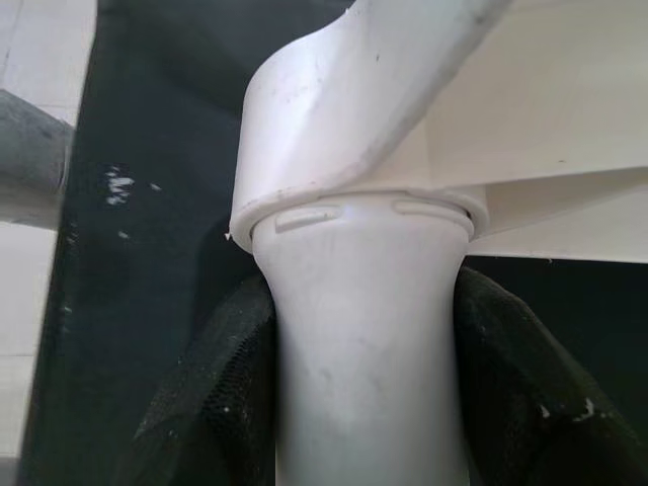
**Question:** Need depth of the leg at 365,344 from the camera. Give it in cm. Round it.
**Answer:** Roughly 7 cm

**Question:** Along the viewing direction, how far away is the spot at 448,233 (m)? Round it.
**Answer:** Roughly 0.08 m

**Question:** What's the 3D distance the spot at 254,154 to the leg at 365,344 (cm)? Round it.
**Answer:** Roughly 4 cm

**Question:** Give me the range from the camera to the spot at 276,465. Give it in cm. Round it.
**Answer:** Roughly 7 cm

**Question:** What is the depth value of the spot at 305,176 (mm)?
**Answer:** Roughly 70 mm

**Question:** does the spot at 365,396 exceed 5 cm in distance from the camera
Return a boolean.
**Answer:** True

